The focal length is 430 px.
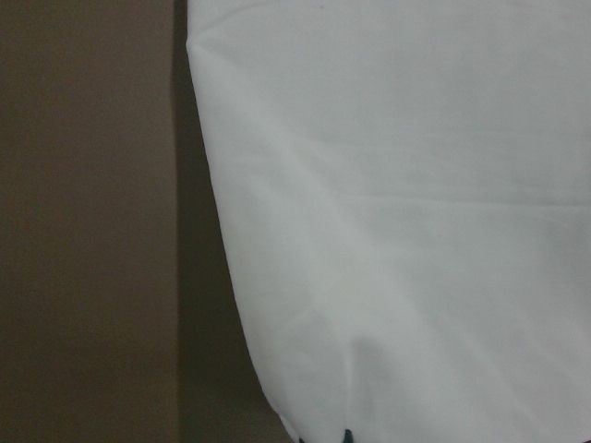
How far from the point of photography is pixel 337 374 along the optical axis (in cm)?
18.7

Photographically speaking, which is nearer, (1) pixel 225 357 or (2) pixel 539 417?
(1) pixel 225 357

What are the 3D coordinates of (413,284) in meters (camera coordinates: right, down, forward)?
(0.058, 0.030, 0.212)

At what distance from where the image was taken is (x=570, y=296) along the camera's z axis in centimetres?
24.2

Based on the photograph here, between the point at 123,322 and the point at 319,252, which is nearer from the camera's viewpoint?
the point at 123,322

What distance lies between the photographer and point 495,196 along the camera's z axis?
23.7 cm

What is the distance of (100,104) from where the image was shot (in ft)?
0.598

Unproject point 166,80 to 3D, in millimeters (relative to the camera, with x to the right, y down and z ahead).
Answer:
(-58, -64, 192)

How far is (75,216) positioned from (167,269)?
0.042 m

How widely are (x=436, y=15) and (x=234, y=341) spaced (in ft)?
0.689

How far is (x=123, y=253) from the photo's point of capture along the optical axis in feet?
0.577

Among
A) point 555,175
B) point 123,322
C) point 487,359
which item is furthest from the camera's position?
point 555,175

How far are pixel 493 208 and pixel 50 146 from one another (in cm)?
21.8

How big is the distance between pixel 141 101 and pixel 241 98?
0.146 feet

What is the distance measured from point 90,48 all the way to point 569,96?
0.897 ft

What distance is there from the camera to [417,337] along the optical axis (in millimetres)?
208

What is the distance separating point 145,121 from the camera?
0.187 m

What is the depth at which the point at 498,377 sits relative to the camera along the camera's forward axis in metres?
0.219

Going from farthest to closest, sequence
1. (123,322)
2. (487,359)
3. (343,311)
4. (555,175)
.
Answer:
(555,175)
(487,359)
(343,311)
(123,322)

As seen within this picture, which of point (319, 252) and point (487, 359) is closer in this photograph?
point (319, 252)

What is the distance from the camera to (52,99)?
6.96 inches

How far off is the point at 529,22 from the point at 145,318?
280 millimetres

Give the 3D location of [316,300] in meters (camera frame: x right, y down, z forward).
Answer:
(0.009, 0.034, 0.192)
